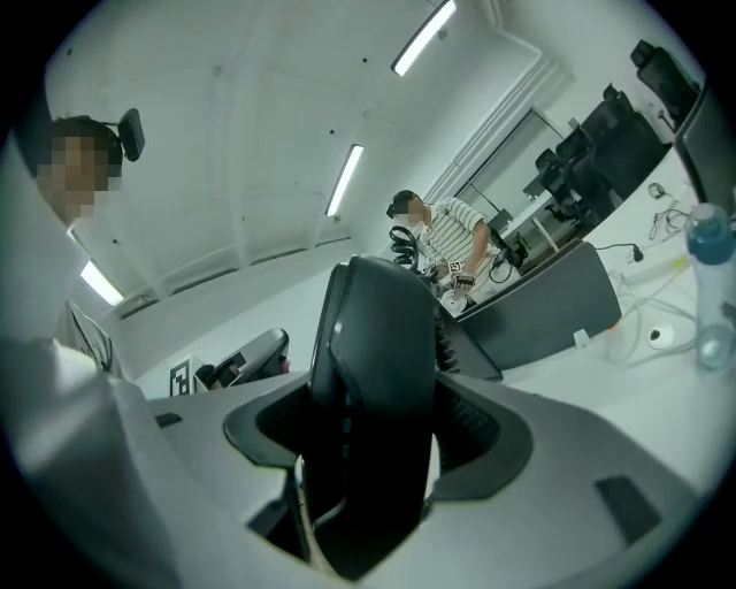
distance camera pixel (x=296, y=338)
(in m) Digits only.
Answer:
2.5
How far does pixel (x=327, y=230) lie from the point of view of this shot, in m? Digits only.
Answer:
3.9
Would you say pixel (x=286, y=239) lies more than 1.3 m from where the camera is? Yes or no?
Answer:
yes
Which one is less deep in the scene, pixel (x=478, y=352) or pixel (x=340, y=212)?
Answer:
pixel (x=478, y=352)
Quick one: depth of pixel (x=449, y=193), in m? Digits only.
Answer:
2.8
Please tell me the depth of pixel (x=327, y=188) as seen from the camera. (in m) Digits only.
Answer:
2.9
